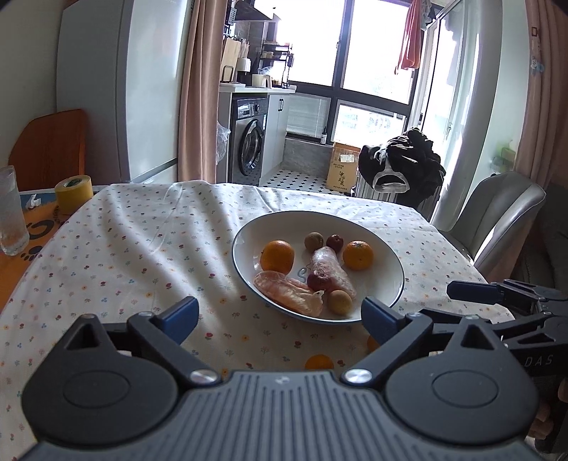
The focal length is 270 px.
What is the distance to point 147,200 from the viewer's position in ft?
1.47

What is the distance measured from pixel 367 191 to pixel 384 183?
113mm

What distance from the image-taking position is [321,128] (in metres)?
2.71

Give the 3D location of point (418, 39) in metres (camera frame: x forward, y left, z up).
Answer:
(1.441, -1.092, 1.574)

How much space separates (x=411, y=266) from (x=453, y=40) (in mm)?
2124

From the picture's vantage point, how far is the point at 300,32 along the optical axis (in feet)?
7.28

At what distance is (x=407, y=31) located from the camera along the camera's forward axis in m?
1.49

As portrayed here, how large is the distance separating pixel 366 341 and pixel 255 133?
74.97 inches

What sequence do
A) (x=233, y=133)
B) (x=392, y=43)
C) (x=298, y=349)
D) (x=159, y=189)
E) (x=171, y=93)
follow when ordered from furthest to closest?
(x=392, y=43), (x=233, y=133), (x=171, y=93), (x=159, y=189), (x=298, y=349)

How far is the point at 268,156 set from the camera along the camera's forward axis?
2.39 m

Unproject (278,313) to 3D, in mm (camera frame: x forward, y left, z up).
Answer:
(268, 2, -80)

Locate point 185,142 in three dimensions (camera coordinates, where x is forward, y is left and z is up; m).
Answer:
(1.127, 0.447, 0.441)

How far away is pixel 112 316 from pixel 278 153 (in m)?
2.60

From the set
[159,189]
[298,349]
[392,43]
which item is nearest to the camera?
[298,349]

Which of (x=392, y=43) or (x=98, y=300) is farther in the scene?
(x=392, y=43)

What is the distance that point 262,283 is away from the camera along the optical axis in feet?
0.87

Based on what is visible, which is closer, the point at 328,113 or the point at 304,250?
the point at 304,250

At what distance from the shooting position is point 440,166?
3.550 feet

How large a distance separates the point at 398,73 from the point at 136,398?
2.68 metres

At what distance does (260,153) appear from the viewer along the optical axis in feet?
6.97

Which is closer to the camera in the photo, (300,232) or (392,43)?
(300,232)

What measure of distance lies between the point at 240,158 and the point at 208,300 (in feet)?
5.40

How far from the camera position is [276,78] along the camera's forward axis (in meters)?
2.42
